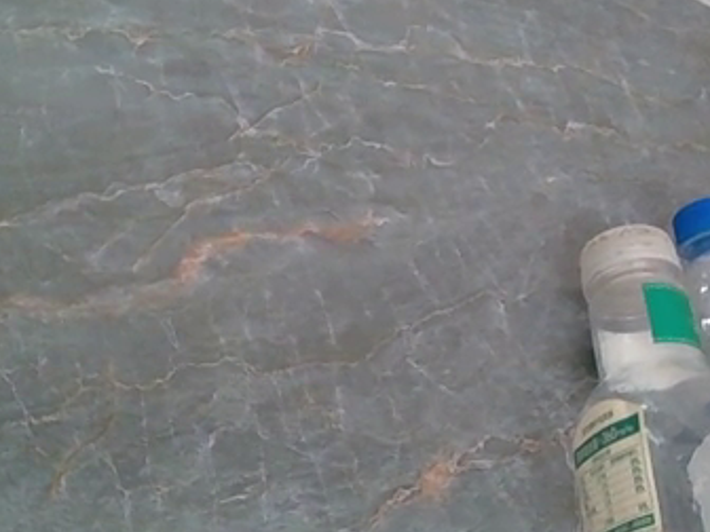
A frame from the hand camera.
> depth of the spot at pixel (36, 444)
It's 24.1 cm away.
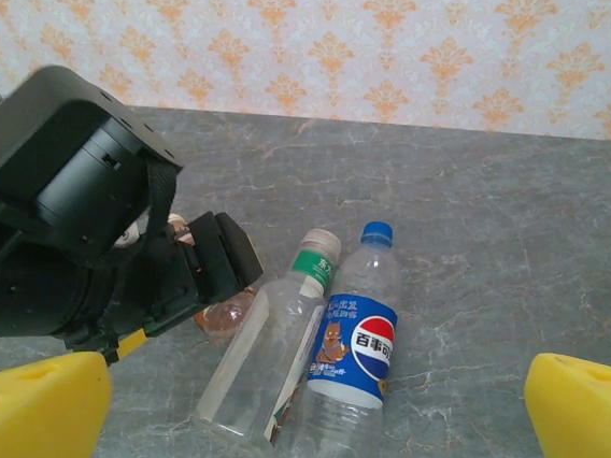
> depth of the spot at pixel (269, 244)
It's 47.7 cm away.
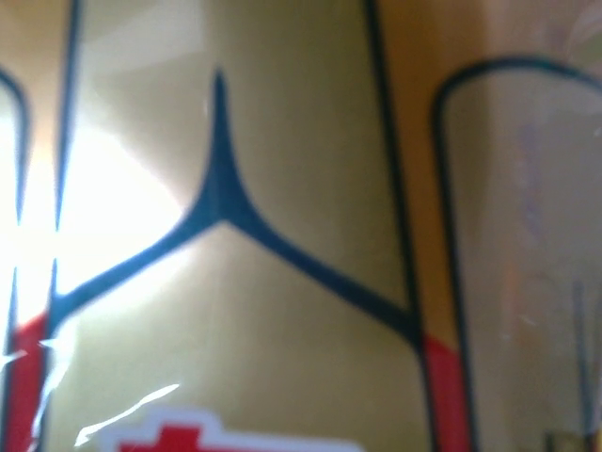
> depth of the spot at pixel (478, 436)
It's 5.8 cm away.
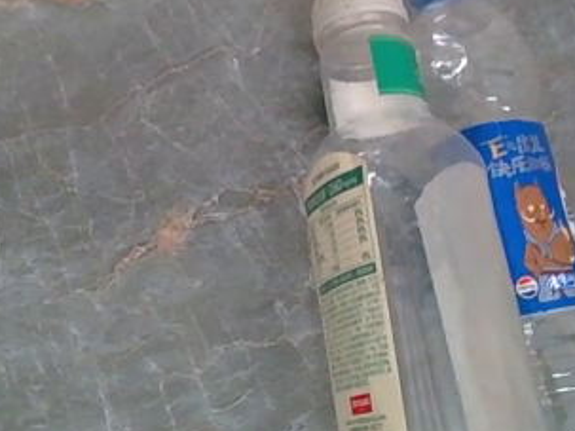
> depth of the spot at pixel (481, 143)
It's 30.8 cm away.
